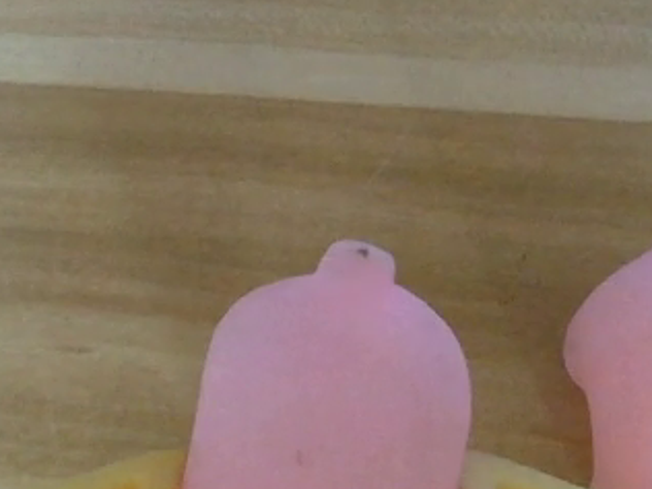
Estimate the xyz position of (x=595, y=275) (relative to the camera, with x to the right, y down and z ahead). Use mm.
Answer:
(38, 4, 116)

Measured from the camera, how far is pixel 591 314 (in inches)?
3.90

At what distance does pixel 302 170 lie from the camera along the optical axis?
0.406 ft

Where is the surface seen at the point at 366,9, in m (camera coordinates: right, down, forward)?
(0.007, -0.039, 0.134)

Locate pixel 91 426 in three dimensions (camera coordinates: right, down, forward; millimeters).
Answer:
(-32, 24, 110)

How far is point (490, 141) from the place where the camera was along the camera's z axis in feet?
0.409

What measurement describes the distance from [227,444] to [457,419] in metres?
0.024

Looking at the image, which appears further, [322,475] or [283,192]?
[283,192]

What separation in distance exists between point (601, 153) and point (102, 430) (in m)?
0.083

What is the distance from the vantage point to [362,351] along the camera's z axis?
0.276 feet

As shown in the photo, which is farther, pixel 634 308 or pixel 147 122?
pixel 147 122

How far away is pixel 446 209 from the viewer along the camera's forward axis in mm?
121

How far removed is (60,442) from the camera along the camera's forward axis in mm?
109

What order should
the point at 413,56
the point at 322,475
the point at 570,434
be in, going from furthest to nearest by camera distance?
the point at 413,56, the point at 570,434, the point at 322,475

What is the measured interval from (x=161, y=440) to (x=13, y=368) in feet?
0.078

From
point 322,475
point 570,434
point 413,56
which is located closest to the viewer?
point 322,475

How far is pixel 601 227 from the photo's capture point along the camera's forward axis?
119 millimetres

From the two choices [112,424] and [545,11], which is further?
[545,11]

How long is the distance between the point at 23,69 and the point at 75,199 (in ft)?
0.087

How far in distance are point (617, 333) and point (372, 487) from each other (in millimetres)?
35

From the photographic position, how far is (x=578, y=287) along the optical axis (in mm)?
116

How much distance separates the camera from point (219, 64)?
13.1 centimetres

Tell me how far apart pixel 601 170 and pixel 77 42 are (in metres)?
0.087
